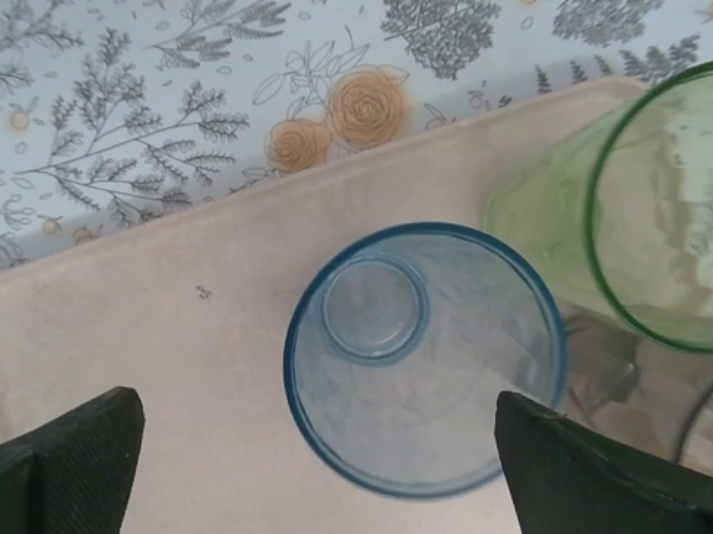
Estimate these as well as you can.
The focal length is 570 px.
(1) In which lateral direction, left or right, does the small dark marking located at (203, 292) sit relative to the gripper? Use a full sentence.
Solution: In the photo, the small dark marking located at (203, 292) is found to the left of the gripper.
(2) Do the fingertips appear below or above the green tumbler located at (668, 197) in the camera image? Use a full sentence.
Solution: In the camera image, the fingertips are below the green tumbler located at (668, 197).
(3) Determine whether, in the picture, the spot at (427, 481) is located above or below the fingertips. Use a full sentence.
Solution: In the picture, the spot at (427, 481) is below the fingertips.
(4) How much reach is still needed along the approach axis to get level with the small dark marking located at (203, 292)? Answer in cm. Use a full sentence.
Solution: To be level with the small dark marking located at (203, 292), the gripper must still advance 12.7 cm.
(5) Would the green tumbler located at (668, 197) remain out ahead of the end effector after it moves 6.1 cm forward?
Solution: Yep.
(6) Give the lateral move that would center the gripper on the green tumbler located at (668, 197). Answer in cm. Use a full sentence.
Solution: In the left-right direction, the green tumbler located at (668, 197) is displaced from the claw by 12.0 cm to the right.
